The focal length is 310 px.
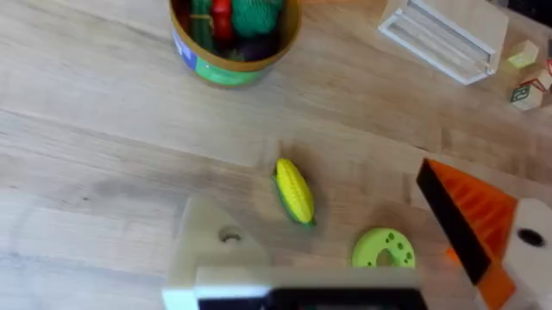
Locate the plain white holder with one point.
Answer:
(216,245)

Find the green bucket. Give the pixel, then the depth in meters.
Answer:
[233, 39], 0.362 meters

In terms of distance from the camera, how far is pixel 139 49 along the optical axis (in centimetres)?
38.2

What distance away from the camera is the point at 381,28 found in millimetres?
486

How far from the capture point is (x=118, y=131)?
1.176ft

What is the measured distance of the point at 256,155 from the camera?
1.316 ft

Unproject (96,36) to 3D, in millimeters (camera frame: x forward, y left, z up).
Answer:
(370, 210, 144)

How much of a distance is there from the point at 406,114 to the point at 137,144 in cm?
38.2

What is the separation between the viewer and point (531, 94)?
522 millimetres

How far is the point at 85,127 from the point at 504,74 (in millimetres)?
659

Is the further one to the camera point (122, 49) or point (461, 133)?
point (461, 133)

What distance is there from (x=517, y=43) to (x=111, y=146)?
2.282ft

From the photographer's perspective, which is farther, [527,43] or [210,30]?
[527,43]

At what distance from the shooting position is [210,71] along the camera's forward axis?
1.125ft

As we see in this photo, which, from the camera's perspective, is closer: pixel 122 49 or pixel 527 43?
pixel 122 49

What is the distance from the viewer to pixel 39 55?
0.349 meters

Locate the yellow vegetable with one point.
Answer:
(294, 191)

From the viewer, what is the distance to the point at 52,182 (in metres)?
0.331

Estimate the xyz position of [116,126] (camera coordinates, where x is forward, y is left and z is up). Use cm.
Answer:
(35.9, 17.9, 3.7)

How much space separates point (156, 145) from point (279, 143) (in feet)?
0.500
